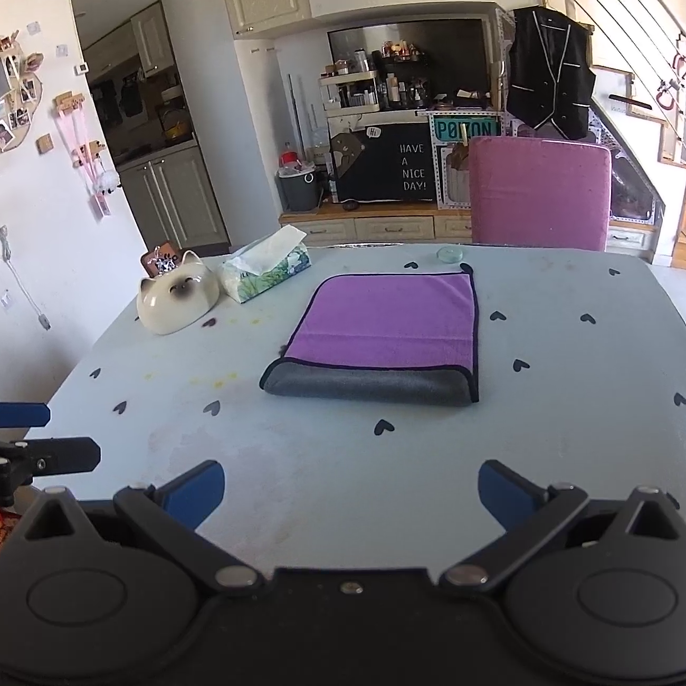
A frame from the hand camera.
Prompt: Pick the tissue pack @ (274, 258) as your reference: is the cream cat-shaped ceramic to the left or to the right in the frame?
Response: left

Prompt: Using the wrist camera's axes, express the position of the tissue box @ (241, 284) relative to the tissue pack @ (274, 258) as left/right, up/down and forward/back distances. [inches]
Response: left 2.2 / down 2.2 / back 0.9

